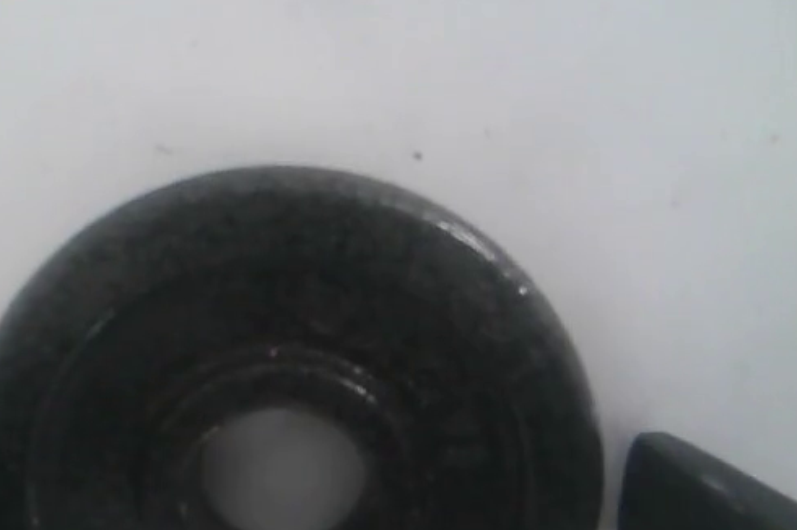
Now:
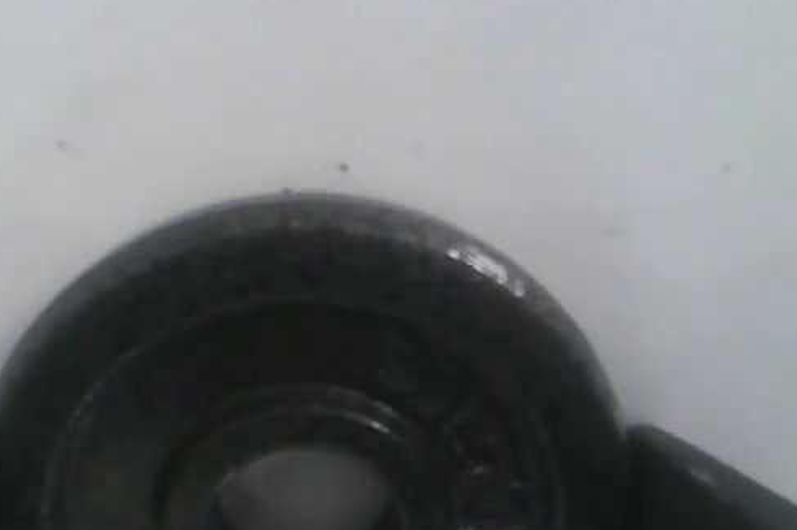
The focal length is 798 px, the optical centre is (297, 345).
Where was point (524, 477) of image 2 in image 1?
moved
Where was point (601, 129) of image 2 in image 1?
[612, 125]
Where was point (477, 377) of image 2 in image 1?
moved
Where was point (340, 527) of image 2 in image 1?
on the gripper
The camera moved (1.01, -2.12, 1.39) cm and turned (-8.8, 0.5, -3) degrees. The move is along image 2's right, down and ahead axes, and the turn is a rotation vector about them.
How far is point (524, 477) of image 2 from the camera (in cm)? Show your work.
In image 1: it moved, so can't triangulate
Depth ≈ 9.9 cm
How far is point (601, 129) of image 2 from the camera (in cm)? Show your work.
In image 1: (612, 125)
Lens distortion: small
Without the rotation = (612, 125) rotated by (8.8, -0.5, 3) degrees = (636, 5)
Shift in y = 5 - 129 = -124 px
Pixels from centre = 5 - 345 = -340 px
Depth = (focal length * move down - pixels from centre * move ahead) / shift = (798 * (-2.12) - (-340) * 1.39) / (-124) = (-1691.76 - (-472.6)) / (-124) = -1219.16 / (-124) = 9.8 cm
